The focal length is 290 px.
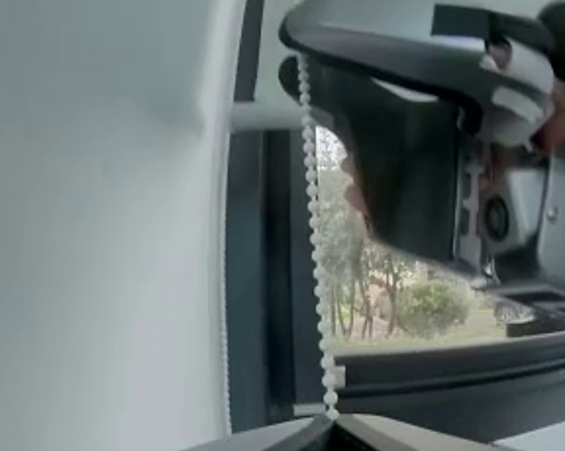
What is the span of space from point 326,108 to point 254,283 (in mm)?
156

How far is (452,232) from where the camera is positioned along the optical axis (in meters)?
0.116

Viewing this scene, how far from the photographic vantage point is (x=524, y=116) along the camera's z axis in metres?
0.096

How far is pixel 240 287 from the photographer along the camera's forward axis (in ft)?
0.801

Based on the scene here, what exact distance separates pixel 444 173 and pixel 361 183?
1.46 inches

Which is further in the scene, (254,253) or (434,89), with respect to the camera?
(254,253)

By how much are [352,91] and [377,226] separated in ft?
0.213

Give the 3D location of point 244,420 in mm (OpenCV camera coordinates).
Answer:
(-36, 160, 213)

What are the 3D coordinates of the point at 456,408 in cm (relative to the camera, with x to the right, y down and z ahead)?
(17.9, 18.8, 23.7)

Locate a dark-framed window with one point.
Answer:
[420,306]

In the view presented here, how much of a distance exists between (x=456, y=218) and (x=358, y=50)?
8.0cm

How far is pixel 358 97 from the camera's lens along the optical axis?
133 mm

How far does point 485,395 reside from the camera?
0.775 ft

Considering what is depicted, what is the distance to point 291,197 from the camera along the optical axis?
11.96 inches

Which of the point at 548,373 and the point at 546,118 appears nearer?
the point at 546,118

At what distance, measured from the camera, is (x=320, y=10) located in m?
0.109

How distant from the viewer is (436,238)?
11.8 cm

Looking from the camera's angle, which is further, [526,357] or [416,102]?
[526,357]
